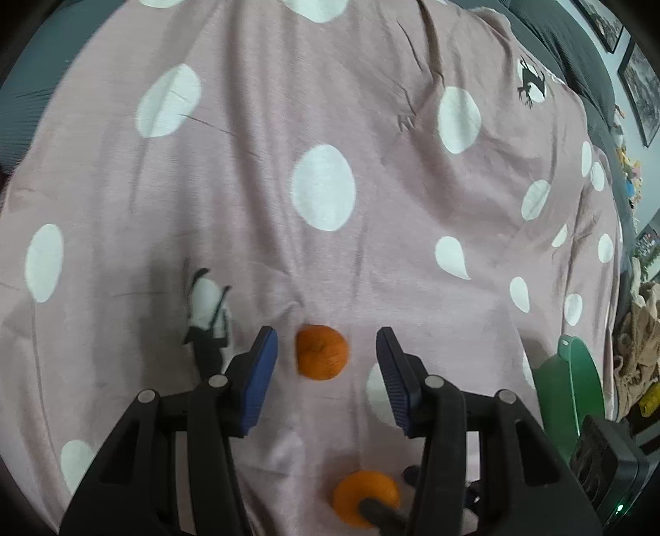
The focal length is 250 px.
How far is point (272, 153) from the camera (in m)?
0.165
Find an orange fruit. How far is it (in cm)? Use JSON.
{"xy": [321, 349], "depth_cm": 16.9}
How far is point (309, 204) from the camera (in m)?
0.197
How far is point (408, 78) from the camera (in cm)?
18.0
